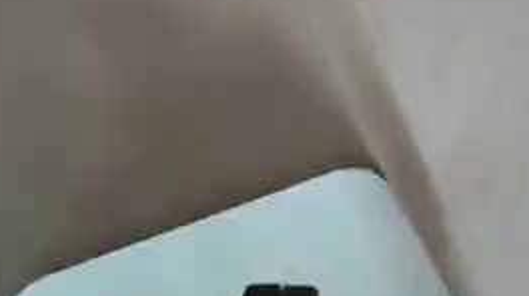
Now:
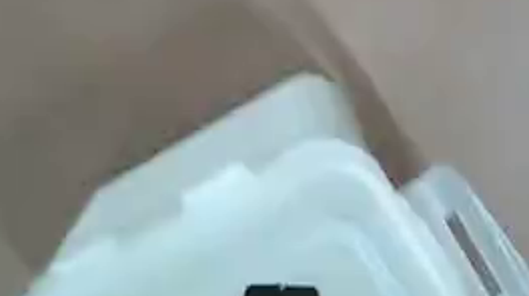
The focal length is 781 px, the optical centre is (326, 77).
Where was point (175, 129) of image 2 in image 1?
[157, 213]
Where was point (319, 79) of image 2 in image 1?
[369, 173]
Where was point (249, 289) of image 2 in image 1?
on the gripper
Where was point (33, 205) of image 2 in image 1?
out of view
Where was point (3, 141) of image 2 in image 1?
out of view
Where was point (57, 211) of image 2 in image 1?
out of view
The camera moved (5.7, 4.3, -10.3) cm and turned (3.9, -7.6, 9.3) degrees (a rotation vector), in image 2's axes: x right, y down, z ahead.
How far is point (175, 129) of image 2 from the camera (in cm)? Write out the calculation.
Same point in image 1: (157, 213)
Lens distortion: small
Without the rotation = (157, 213) rotated by (-3.9, 7.6, -9.3) degrees = (289, 283)
Parallax in y = 283 - 129 = 154 px
Pixels from centre = 283 - 77 = 206 px
Depth = (focal length × move down - pixels from centre × move ahead) / parallax = (781 × 4.3 - 206 × (-10.3)) / 154 = (3358.3 - (-2121.8)) / 154 = 5480.1 / 154 = 35.6 cm
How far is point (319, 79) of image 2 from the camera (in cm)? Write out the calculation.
Same point in image 1: (369, 173)
Lens distortion: small
Without the rotation = (369, 173) rotated by (-3.9, 7.6, -9.3) degrees = (495, 213)
Parallax in x = 495 - 319 = 176 px
Pixels from centre = 495 - 326 = 169 px
Depth = (focal length × move right - pixels from centre × move ahead) / parallax = (781 × 5.7 - 169 × (-10.3)) / 176 = (4451.7 - (-1740.7)) / 176 = 6192.4 / 176 = 35.2 cm
